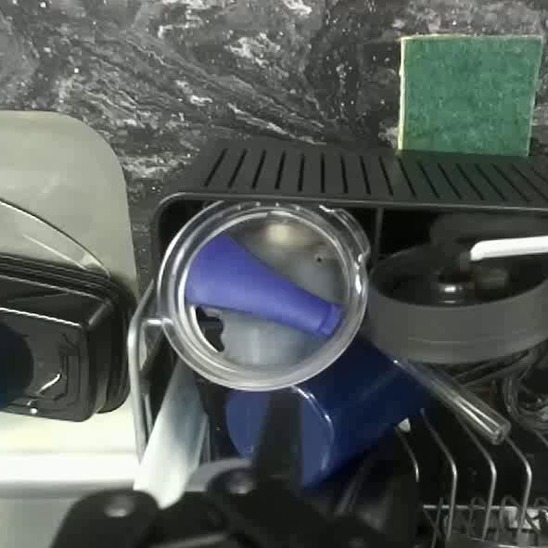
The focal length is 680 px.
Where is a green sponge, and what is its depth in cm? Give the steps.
Position in the image: (468, 75)
Endpoints: (401, 91), (534, 96)
Apparent size = sqrt((534 - 401)^2 + (96 - 91)^2) = 133 px
Real size: about 8.1 cm
Distance from the camera = focal length * real size / apparent size = 680 * 8.1 / 133 = 41.4 cm
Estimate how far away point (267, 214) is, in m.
0.303
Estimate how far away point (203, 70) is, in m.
0.404
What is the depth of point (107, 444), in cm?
69.7
